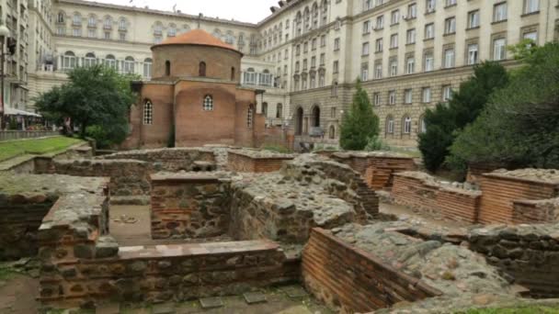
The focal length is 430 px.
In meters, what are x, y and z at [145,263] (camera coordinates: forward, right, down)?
(4.49, -1.38, 1.10)

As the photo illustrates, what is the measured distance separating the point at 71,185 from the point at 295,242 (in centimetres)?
370

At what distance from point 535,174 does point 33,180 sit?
935cm

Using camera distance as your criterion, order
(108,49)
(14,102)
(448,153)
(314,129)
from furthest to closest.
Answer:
1. (108,49)
2. (314,129)
3. (14,102)
4. (448,153)

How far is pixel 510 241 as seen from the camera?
4500 millimetres

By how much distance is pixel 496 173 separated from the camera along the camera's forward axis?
942 cm

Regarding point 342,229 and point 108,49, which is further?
point 108,49

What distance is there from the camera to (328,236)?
4.50 meters

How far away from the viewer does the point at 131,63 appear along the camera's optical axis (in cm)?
5747

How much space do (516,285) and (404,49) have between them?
38129 millimetres

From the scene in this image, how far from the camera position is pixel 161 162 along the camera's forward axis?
15.3m

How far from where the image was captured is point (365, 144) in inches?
1052

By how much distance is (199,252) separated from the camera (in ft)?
15.4

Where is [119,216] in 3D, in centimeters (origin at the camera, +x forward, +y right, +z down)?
(951, -349, 130)

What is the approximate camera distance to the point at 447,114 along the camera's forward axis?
69.5ft

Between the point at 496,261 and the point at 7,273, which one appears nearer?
the point at 496,261

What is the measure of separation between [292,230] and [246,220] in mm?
1267

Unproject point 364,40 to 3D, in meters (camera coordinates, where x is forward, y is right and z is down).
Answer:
(44.25, 8.65, -11.84)

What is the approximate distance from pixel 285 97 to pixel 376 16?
19.3m

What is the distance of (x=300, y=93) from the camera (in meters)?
55.1

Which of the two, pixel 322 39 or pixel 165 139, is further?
pixel 322 39

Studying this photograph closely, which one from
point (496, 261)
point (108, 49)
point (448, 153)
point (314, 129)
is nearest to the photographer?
point (496, 261)

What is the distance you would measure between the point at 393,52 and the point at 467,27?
8.45 metres
